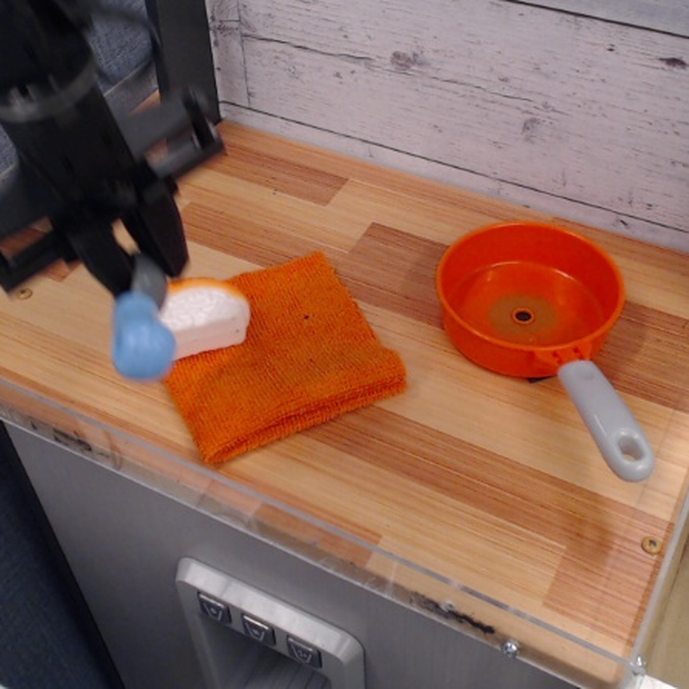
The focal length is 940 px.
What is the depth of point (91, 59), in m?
0.314
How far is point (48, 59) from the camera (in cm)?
29.5
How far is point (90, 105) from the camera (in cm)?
32.1
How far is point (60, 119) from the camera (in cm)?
31.6
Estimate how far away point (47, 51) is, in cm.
29.3
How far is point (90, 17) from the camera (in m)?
0.305
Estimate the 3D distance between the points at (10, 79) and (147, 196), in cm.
7.2
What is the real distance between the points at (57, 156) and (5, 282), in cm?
5.6
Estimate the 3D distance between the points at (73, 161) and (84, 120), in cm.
1.5
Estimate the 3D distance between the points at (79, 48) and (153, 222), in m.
0.076
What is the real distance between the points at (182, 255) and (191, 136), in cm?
4.9
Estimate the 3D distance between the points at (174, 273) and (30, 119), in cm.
10.5
